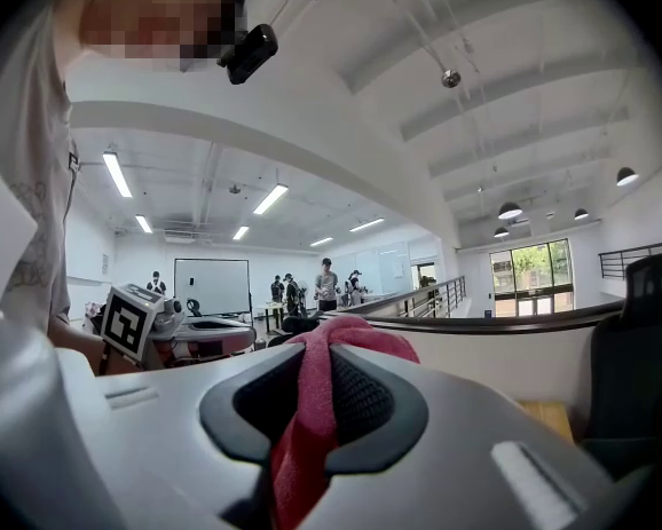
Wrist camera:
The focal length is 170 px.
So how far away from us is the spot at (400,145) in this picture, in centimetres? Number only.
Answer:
261.4
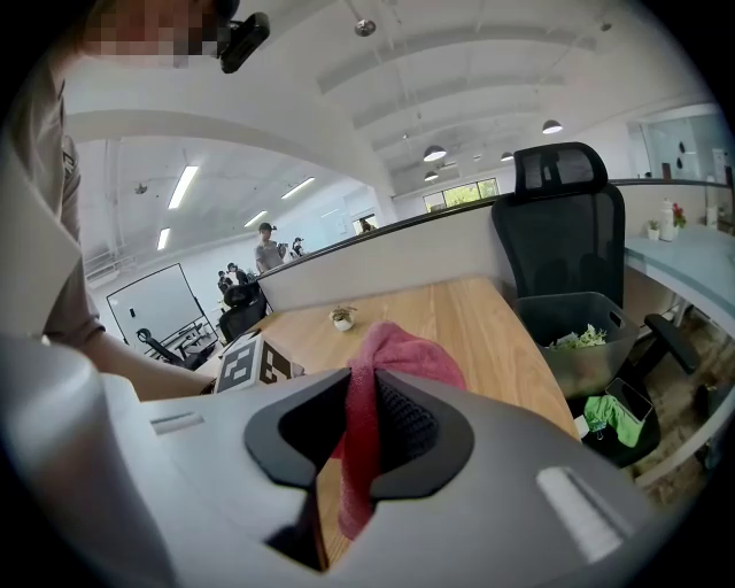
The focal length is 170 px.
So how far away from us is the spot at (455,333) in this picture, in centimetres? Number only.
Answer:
36.3
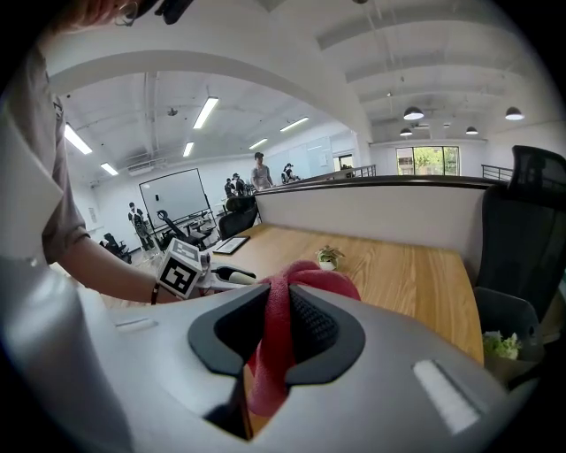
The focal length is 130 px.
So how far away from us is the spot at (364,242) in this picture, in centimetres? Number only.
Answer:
52.7
